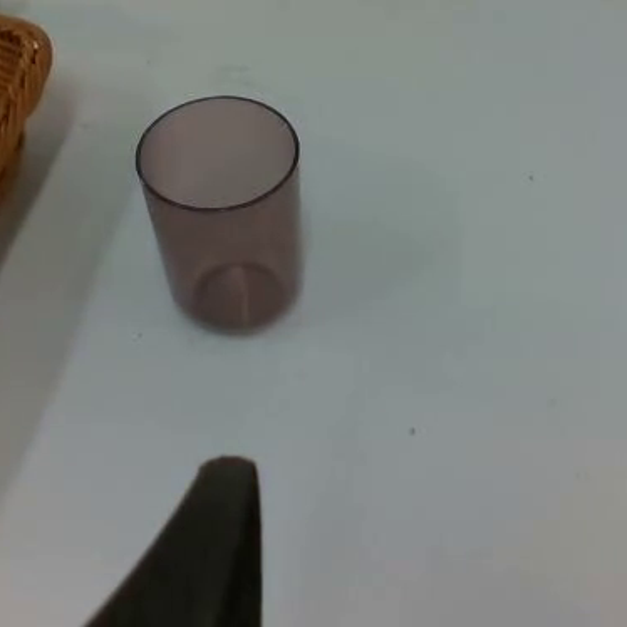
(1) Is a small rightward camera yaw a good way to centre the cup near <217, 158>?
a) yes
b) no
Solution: b
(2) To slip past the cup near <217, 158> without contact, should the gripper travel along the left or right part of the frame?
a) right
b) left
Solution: a
